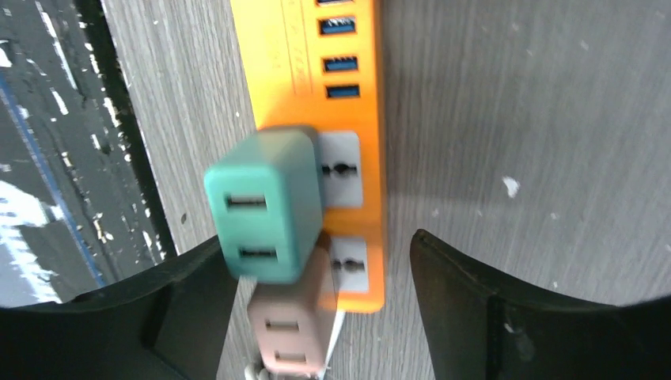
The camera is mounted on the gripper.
Of the brown USB plug and the power strip, which is farther away from the fingertips on the gripper?
[a] the brown USB plug [b] the power strip
-> b
What is the camera-frame offset (left/right, up/down, forward/back) of the brown USB plug at (292, 309) relative to the teal outlet at (264, 180)?
[a] 0 cm to the right, 4 cm down and 3 cm forward [b] 0 cm to the right, 4 cm up and 3 cm forward
-> a
